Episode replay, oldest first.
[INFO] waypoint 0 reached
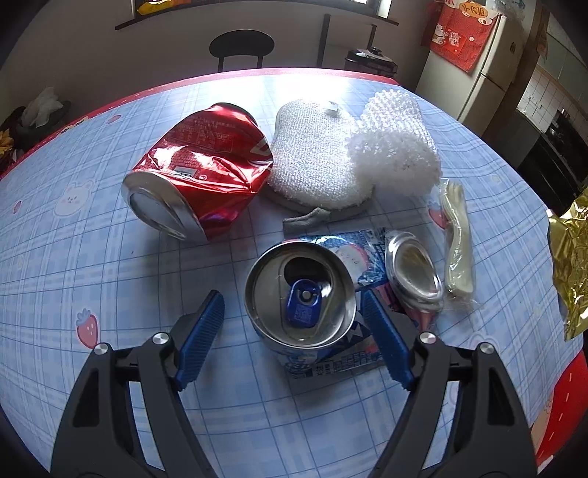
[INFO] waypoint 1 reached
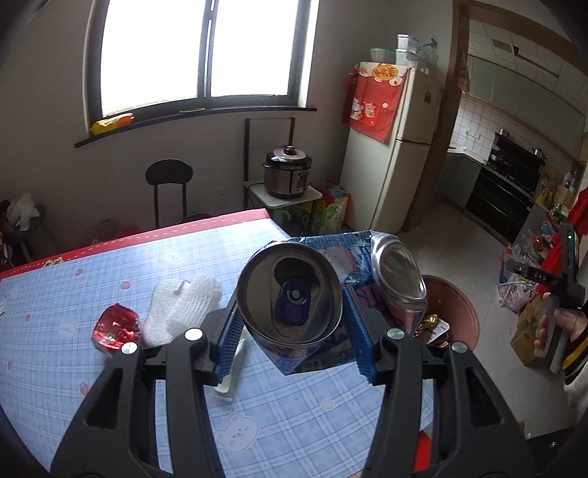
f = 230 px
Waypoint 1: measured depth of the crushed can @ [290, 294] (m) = 0.10
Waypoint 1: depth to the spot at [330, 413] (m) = 0.25
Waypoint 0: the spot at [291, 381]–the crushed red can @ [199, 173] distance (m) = 0.13
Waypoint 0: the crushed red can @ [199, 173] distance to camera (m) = 0.13
